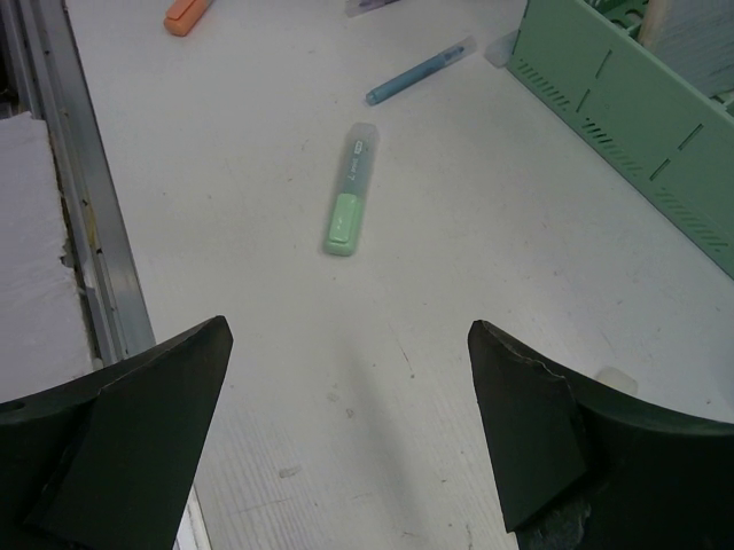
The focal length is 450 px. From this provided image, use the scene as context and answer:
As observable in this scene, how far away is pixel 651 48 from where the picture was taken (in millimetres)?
304

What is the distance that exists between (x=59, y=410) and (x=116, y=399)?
1.2 cm

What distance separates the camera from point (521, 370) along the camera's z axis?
0.103m

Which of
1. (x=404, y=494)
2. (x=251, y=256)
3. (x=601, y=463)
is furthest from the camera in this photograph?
(x=251, y=256)

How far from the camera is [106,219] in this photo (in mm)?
363

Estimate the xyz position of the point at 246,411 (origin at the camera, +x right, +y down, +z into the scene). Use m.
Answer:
(-0.080, 0.086, 0.294)

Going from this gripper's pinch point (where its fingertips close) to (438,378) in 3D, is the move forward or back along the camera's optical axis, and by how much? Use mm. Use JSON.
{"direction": "forward", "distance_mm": 151}

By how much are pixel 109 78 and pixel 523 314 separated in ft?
1.381

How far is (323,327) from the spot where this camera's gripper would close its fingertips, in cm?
16.9

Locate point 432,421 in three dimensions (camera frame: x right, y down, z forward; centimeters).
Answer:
(4.2, 9.0, 29.0)

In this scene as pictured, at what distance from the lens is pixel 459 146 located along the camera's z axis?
374 mm

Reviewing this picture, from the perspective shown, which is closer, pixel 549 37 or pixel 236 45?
pixel 549 37

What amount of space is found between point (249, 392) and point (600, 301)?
253mm

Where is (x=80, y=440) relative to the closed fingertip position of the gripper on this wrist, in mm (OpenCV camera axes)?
(-42, 10, -75)

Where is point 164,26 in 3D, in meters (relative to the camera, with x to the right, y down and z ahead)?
(-0.200, -0.252, 0.438)

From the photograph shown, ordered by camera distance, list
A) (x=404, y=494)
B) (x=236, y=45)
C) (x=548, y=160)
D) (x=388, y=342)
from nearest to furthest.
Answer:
(x=404, y=494) → (x=388, y=342) → (x=548, y=160) → (x=236, y=45)

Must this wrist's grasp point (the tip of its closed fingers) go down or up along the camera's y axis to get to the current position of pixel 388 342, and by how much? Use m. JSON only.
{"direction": "down", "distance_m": 0.025}

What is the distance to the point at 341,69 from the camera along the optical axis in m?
0.411

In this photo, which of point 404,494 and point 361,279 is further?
point 361,279

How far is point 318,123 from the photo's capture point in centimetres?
38.6

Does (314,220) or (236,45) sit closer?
(314,220)

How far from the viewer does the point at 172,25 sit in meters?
0.423

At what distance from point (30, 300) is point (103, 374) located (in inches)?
11.68

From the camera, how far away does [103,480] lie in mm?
81

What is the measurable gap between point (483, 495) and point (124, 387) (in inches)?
9.61

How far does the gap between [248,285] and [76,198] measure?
17.9 cm

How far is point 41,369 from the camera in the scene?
0.305 meters
